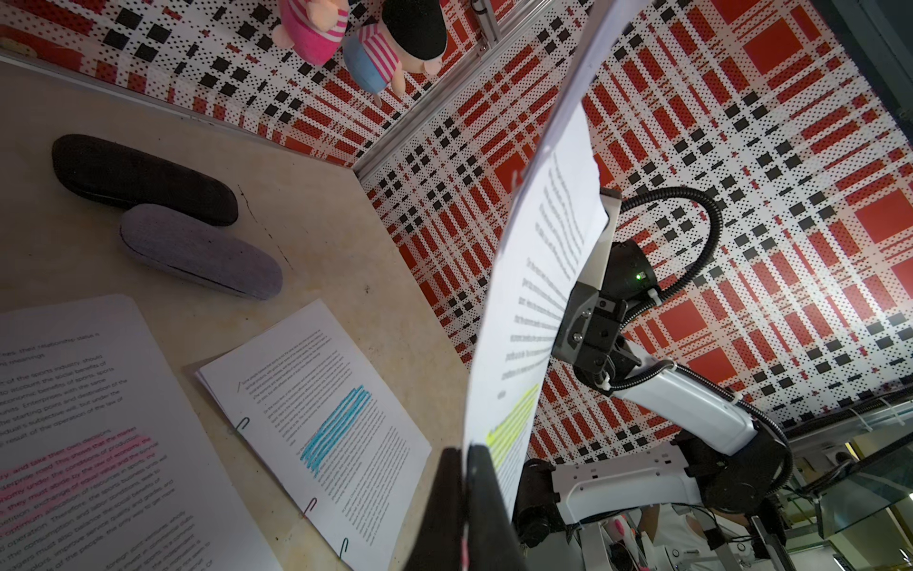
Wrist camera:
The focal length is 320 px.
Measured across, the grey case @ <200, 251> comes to 6.2 centimetres.
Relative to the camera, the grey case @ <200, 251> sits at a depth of 34.9 centimetres.
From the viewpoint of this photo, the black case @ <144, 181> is 33.9 centimetres away.
